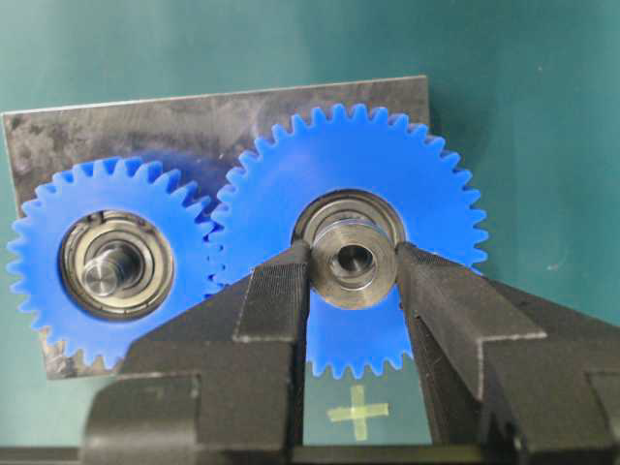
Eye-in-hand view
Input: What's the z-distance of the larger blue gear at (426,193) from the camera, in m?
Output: About 0.181 m.
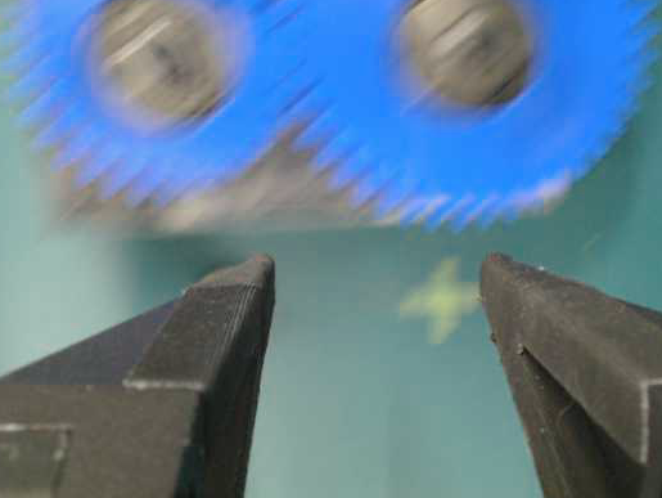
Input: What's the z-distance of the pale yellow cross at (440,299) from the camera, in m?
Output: About 0.289 m.
